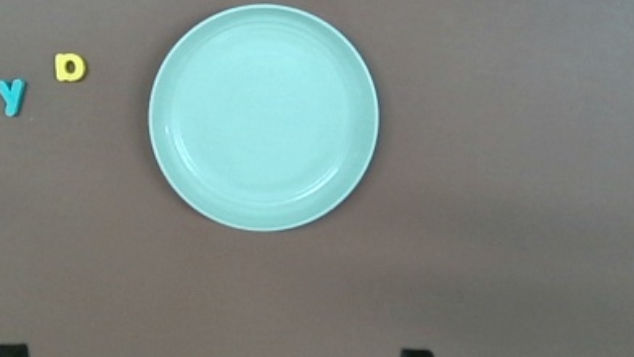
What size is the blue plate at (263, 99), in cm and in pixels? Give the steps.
Actual size ~ 19.8 cm
Edge pixels: (149, 117), (378, 117)
Size in pixels = 378 - 149 = 229 px
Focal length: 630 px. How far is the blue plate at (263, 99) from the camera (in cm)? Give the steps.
Depth = focal length * actual size / size in pixels = 630 * 19.8 / 229 = 54.5 cm
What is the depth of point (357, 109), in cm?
55.0
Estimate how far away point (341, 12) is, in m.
0.552
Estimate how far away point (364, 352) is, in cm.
60.3
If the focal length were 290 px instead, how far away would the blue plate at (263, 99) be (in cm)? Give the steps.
Depth = focal length * actual size / size in pixels = 290 * 19.8 / 229 = 25.1 cm
